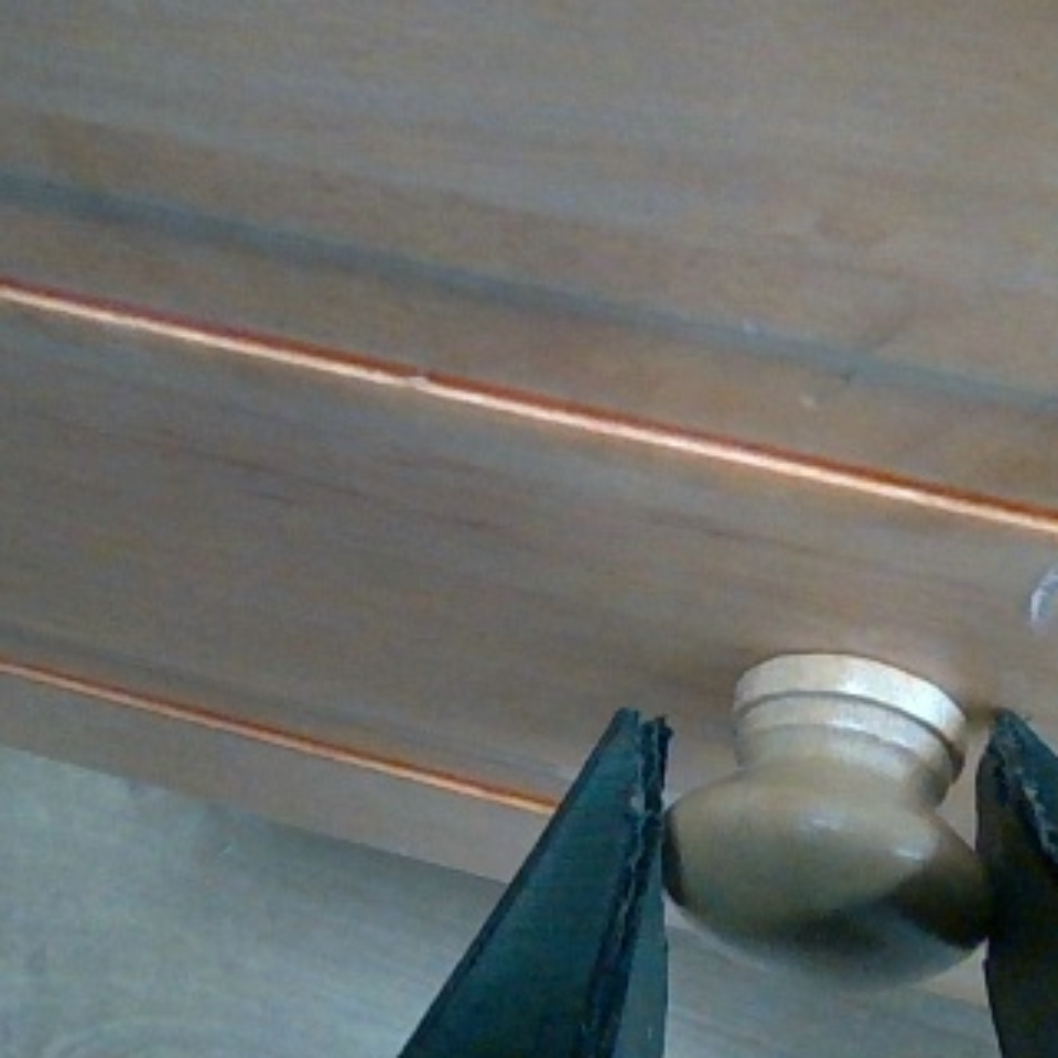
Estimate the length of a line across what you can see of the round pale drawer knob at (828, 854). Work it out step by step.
Real size: about 2.2 cm
Opposite edges: (828, 652), (828, 976)
Size in the image = 976 - 652 = 324 px
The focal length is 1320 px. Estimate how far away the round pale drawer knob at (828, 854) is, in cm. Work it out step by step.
Depth = focal length * real size / size in the image = 1320 * 2.2 / 324 = 9.0 cm
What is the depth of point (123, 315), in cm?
8.5
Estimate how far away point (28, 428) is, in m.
0.096
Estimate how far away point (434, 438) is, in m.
0.087
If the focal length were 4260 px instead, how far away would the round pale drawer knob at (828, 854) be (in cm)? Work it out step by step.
Depth = focal length * real size / size in the image = 4260 * 2.2 / 324 = 28.9 cm
